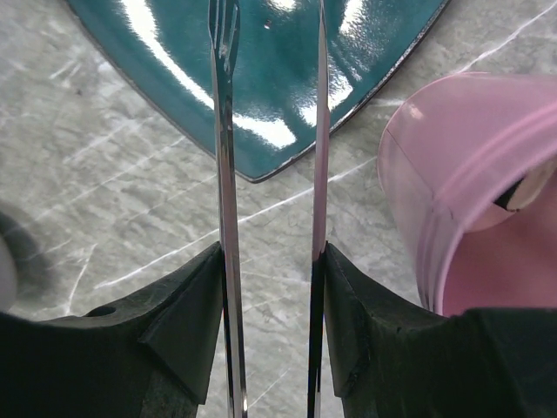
distance camera the surface at (17, 249)
Answer: 31.4 cm
distance camera the surface at (246, 255)
Answer: 27.6 cm
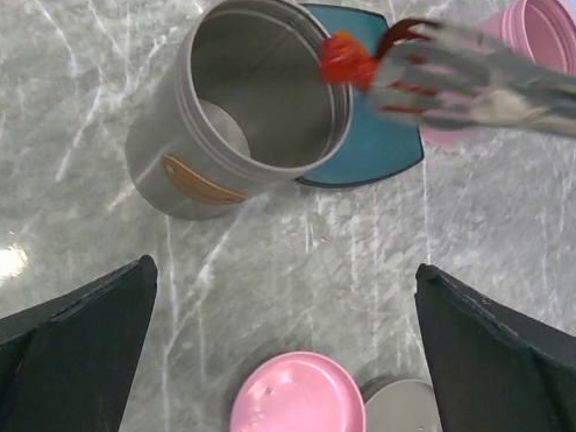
distance camera the surface at (76, 418)
Answer: 10.1 cm
distance camera the surface at (154, 333)
Answer: 34.6 cm
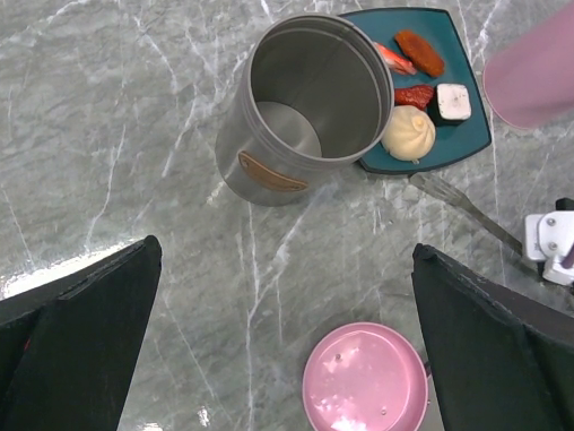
distance camera the surface at (277, 3)
Answer: 46.5 cm
distance camera the surface at (261, 183)
Answer: 35.2 cm
